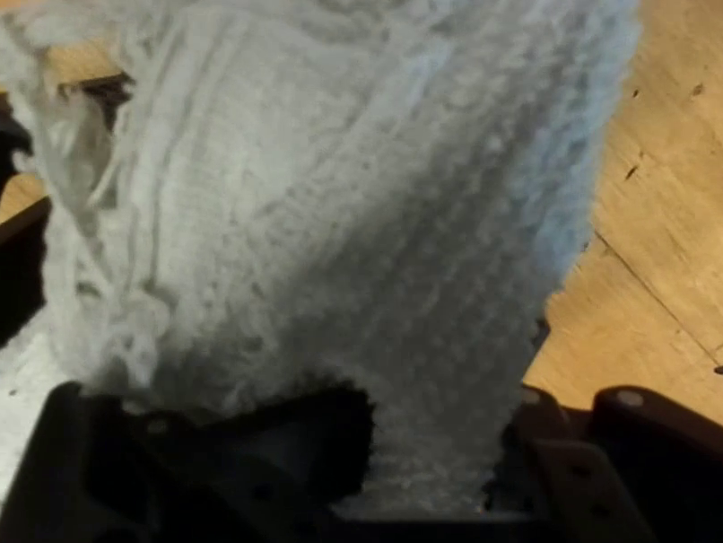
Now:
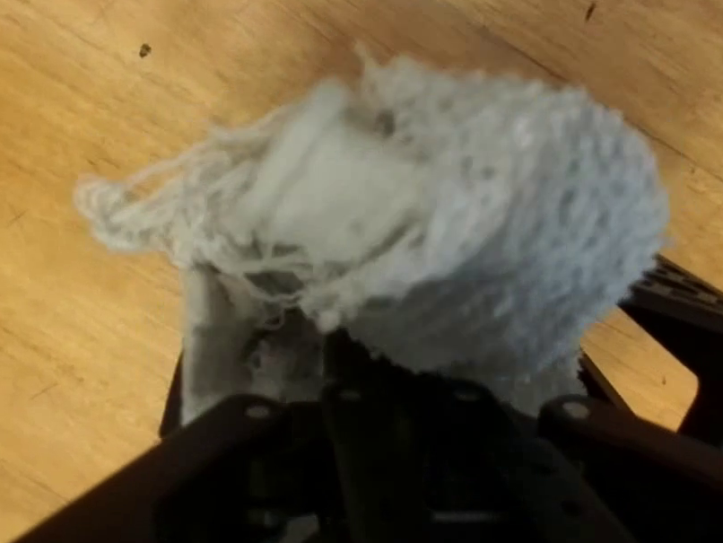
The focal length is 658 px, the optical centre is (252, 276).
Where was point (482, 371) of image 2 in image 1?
moved
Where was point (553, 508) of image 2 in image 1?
on the gripper
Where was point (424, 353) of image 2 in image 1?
moved
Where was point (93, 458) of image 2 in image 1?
hidden
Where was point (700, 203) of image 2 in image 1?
[676, 360]
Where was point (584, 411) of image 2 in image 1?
on the gripper
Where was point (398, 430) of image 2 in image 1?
on the gripper
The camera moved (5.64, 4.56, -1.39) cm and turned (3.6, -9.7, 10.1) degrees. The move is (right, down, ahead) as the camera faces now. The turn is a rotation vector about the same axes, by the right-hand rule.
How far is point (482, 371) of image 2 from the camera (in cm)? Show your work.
In image 1: it moved, so can't triangulate
Estimated depth ≈ 13.3 cm
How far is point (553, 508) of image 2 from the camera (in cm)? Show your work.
In image 1: it moves with the camera, so can't triangulate
Estimated depth ≈ 8.9 cm
